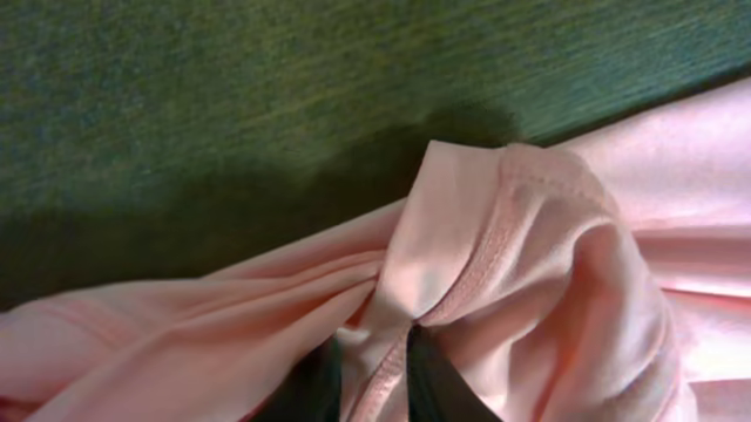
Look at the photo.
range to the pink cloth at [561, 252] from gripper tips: 5.0cm.
